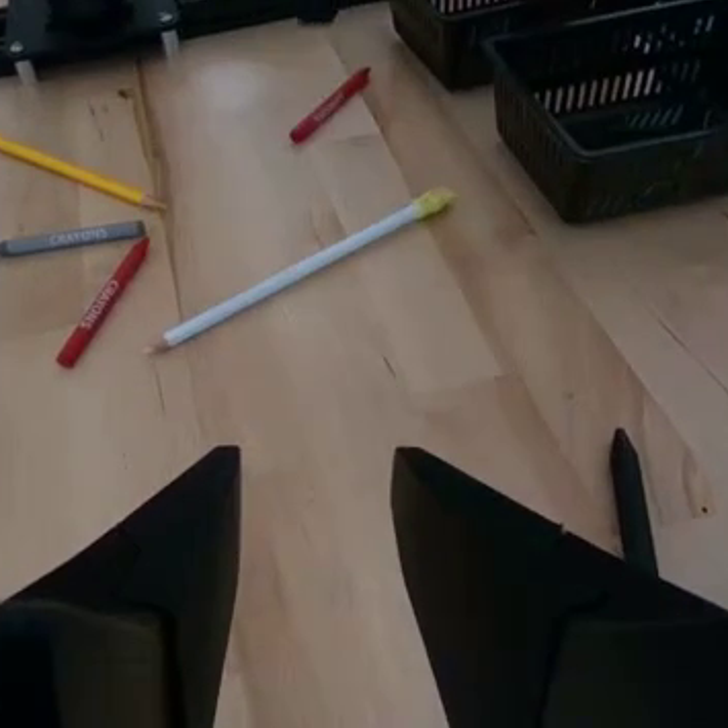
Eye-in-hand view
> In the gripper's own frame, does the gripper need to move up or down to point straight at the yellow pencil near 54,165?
Up.
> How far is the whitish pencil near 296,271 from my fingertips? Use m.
0.231 m.
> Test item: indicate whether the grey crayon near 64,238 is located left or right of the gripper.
Left.
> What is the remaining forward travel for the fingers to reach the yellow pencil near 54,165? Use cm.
32.9 cm.
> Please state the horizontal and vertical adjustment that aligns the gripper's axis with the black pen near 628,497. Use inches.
4.8 in to the right; 2.8 in down.
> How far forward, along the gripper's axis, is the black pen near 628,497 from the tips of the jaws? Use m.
0.115 m.
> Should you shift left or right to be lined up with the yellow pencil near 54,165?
Left.
